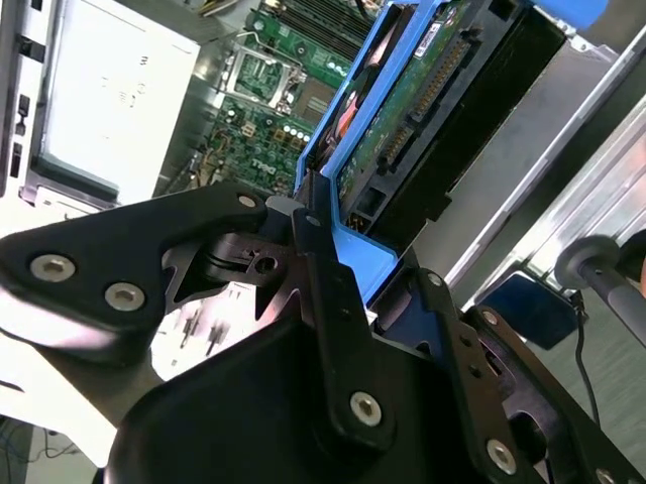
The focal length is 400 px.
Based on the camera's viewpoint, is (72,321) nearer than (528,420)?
Yes

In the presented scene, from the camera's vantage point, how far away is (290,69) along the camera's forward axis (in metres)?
0.374

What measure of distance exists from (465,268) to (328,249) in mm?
237

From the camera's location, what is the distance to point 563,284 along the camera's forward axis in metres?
0.535

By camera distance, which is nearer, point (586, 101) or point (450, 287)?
point (586, 101)

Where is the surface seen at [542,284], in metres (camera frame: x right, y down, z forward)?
(0.292, 0.060, 0.526)

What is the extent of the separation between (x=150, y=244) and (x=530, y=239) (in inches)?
20.37

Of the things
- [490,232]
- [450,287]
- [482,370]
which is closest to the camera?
[482,370]

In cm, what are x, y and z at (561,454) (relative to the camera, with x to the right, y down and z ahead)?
(5.2, 4.7, 8.6)

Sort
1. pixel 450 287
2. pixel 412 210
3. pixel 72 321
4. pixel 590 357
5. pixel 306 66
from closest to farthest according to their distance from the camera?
pixel 72 321 → pixel 412 210 → pixel 450 287 → pixel 306 66 → pixel 590 357

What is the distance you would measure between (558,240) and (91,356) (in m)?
0.557

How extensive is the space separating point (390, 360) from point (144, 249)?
0.184ft

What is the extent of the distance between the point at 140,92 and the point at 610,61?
30.0cm

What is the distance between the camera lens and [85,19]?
23.1 centimetres

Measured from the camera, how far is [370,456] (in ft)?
0.201

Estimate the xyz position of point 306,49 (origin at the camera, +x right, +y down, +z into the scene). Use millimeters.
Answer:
(-15, -177, 370)

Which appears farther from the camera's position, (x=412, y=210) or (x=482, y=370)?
(x=412, y=210)

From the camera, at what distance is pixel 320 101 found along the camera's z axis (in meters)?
0.394

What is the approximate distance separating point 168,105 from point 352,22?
0.194 metres

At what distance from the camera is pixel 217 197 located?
0.106m

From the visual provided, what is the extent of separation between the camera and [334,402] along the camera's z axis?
63mm

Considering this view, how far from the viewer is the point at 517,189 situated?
0.286 m

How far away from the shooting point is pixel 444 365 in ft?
0.288
